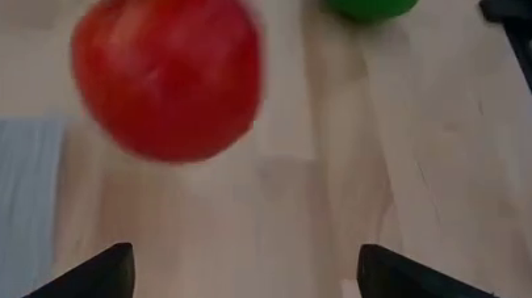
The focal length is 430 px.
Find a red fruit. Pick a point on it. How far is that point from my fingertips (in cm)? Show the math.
Where the fingertips would meet: at (253, 267), depth ≈ 11.0 cm
Red fruit: at (166, 46), depth ≈ 14.8 cm
Ahead = object depth − fingertip depth = 14.8 − 11.0 = 3.8 cm
Right of the fingertips ≈ -2.7 cm
Down from the fingertips ≈ -7.0 cm
Total distance = √(ahead² + right² + down²) = √(3.8² + (-2.7)² + (-7.0)²) = 8.4 cm
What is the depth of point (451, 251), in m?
0.271
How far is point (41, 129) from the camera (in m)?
0.254
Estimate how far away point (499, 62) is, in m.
0.363
